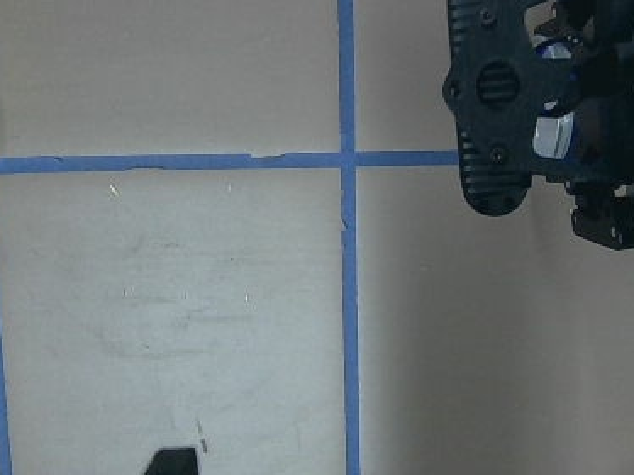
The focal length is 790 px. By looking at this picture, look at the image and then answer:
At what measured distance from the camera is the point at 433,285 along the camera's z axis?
527mm

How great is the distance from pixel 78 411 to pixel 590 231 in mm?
365

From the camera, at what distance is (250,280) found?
53.4cm

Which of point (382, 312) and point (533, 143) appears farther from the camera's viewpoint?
point (382, 312)

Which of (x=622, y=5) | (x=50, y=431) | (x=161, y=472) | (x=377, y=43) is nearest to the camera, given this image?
(x=161, y=472)

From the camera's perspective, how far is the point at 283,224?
529 millimetres

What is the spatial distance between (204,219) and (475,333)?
197 mm

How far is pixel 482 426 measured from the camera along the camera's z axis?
1.753 ft

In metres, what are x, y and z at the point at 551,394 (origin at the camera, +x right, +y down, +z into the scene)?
(0.161, 0.107, 0.529)

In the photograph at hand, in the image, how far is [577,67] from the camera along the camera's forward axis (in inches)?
10.59

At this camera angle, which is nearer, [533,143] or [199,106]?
[533,143]

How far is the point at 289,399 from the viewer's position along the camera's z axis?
541 millimetres

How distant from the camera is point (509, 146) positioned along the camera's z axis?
27.5 centimetres

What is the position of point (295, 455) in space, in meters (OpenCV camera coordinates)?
(-0.015, 0.150, 0.544)

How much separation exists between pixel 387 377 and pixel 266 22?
0.807 feet

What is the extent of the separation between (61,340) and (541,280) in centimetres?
32.5

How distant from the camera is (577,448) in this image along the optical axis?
532mm

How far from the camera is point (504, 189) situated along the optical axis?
0.920 ft

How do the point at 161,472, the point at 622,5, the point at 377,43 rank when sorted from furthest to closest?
the point at 377,43 → the point at 622,5 → the point at 161,472

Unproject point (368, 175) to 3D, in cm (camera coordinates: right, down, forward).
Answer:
(3.4, -4.1, 52.2)

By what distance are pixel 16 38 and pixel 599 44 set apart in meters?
0.389

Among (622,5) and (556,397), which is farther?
(556,397)

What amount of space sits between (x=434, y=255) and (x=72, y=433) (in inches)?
10.86
